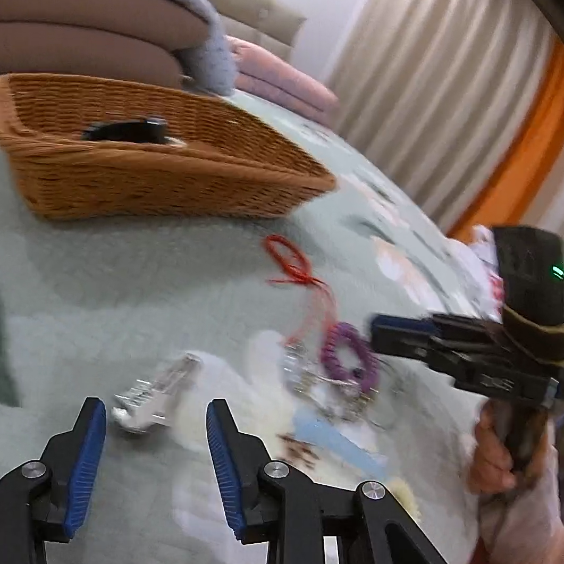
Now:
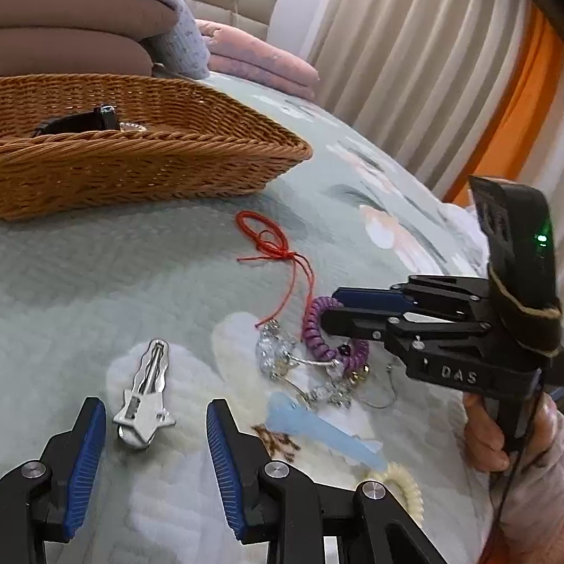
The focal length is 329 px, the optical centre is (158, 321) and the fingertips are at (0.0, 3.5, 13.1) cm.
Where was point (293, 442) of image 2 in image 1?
[313, 452]
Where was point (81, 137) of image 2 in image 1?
[142, 148]
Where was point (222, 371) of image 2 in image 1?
[255, 384]
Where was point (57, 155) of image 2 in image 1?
[122, 163]
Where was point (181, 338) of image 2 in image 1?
[220, 350]
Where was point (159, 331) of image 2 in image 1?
[201, 342]
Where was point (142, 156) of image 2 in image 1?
[193, 173]
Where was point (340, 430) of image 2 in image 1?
[353, 443]
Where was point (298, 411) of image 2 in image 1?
[317, 424]
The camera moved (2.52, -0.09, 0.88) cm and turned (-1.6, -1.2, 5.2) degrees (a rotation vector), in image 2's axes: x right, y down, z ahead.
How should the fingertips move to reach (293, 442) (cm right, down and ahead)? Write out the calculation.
In image 1: (313, 452)
Lens distortion: too large to triangulate
Depth by eye ≈ 13.8 cm
Right of the camera ≈ 6.4 cm
Down from the camera ≈ 5.7 cm
Offset = (right, down, depth) - fingertips = (6.4, 5.7, 13.8) - (0.0, 3.5, 13.1) = (6.4, 2.2, 0.7) cm
Between the fingers? no
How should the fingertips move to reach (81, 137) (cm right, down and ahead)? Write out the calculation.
In image 1: (142, 148)
Lens distortion: too large to triangulate
Depth by eye ≈ 14.0 cm
Right of the camera ≈ -3.8 cm
Down from the camera ≈ -9.1 cm
Offset = (right, down, depth) - fingertips = (-3.8, -9.1, 14.0) - (0.0, 3.5, 13.1) = (-3.8, -12.6, 0.9) cm
Between the fingers? no
